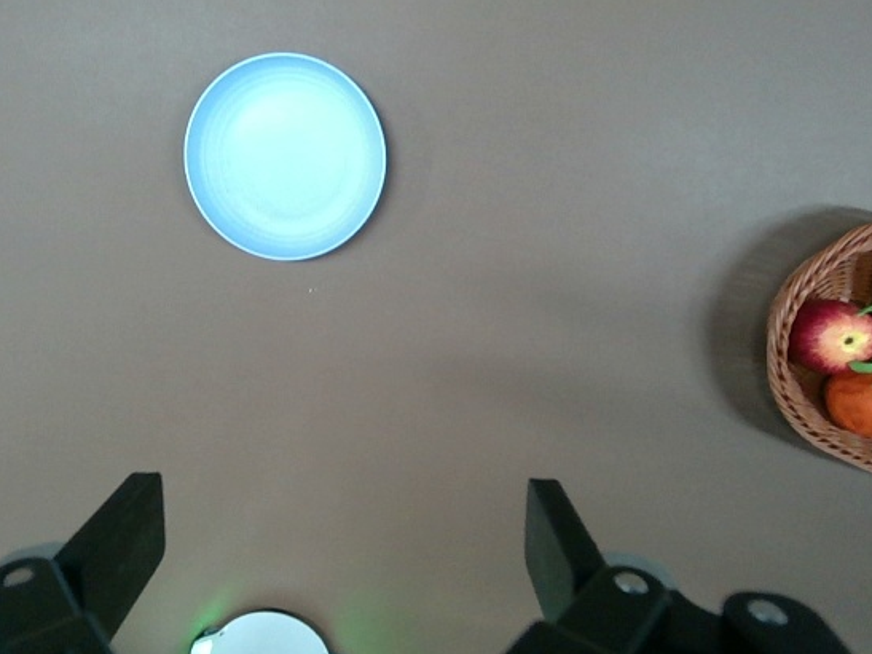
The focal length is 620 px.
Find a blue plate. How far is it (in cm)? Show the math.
Location: (286, 150)
Edge pixels: (285, 53), (285, 259)
Size in the image = 259 − 53 = 206 px
Real size ≈ 19.8 cm
Distance = focal length × real size ÷ size in the image = 620 × 19.8 ÷ 206 = 59.6 cm
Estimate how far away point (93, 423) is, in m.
0.684
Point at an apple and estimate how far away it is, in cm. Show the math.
Location: (834, 337)
Edge pixels: (826, 372), (845, 302)
Size in the image = √((845 − 826)² + (372 − 302)²) = 73 px
Real size ≈ 6.6 cm
Distance = focal length × real size ÷ size in the image = 620 × 6.6 ÷ 73 = 56.1 cm
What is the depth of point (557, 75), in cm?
59.6
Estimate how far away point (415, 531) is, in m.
0.691
